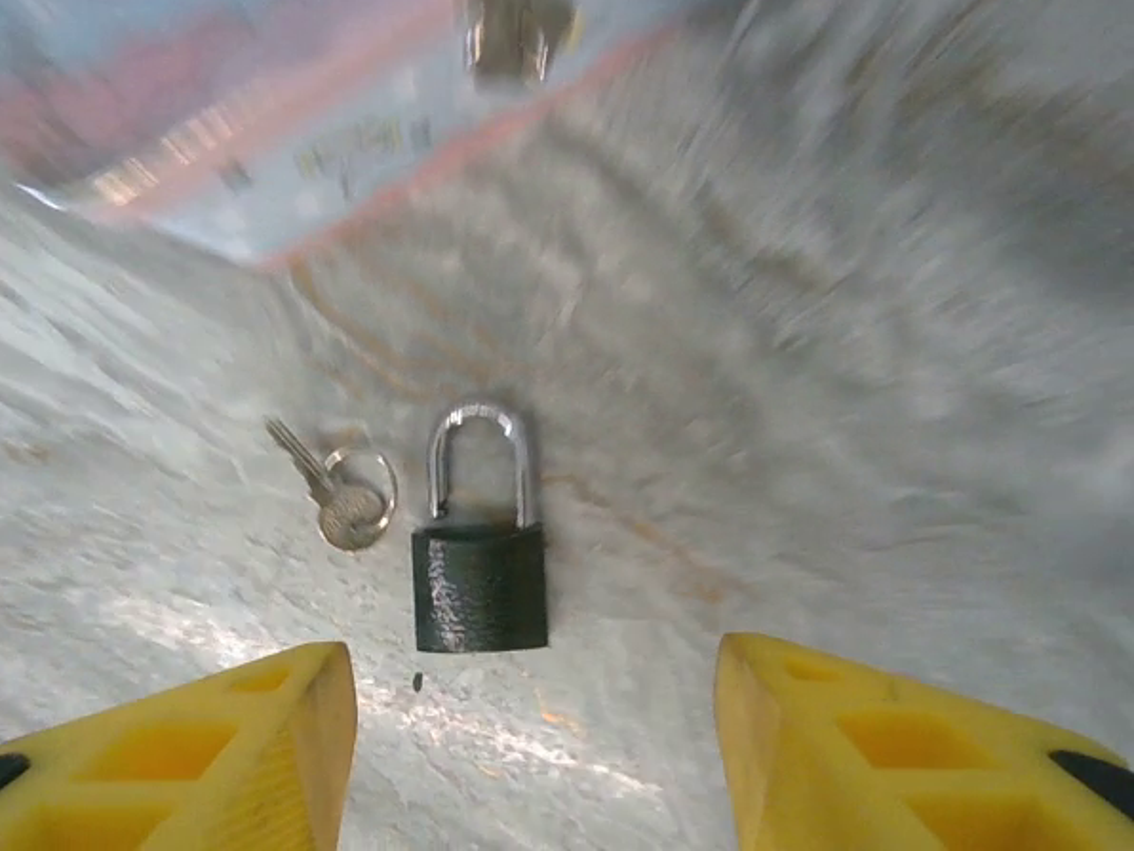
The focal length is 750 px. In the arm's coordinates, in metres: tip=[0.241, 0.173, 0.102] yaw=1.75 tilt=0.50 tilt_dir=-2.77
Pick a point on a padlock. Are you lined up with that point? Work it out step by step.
Padlock: at (480, 570)
Spot straight below the gripper: (572, 557)
Gap right in the picture ≈ -0.021 m
Gap up in the picture ≈ 0.000 m
Picture right, in the arm's axes = (cos(yaw), sin(yaw)) = (cos(1.75), sin(1.75)) = (-0.178, 0.984)
Picture up, in the arm's axes = (-sin(yaw), cos(yaw)) = (-0.984, -0.178)
Move = gap right × picture right + gap up × picture up = -0.021 × (-0.178, 0.984) + 0.000 × (-0.984, -0.178) = (0.004, -0.021) m
Goal = tip + move = (0.241, 0.173) + (0.004, -0.021) = (0.245, 0.152) m
Length of the move = √(0.004² + (-0.021)²) = 0.021 m
Lined up (within 0.02 m)? 0.021 ≥ 0.02, so no
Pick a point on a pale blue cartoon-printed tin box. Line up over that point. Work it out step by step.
Pale blue cartoon-printed tin box: at (88, 79)
Spot straight below the gripper: (572, 557)
Gap right in the picture ≈ -0.073 m
Gap up in the picture ≈ 0.090 m
Picture right, in the arm's axes = (cos(yaw), sin(yaw)) = (cos(1.75), sin(1.75)) = (-0.178, 0.984)
Picture up, in the arm's axes = (-sin(yaw), cos(yaw)) = (-0.984, -0.178)
Move = gap right × picture right + gap up × picture up = -0.073 × (-0.178, 0.984) + 0.090 × (-0.984, -0.178) = (-0.076, -0.088) m
Goal = tip + move = (0.241, 0.173) + (-0.076, -0.088) = (0.165, 0.085) m
Length of the move = √((-0.076)² + (-0.088)²) = 0.116 m
Lined up before the move (within 0.02 m)? 0.116 ≥ 0.02, so no
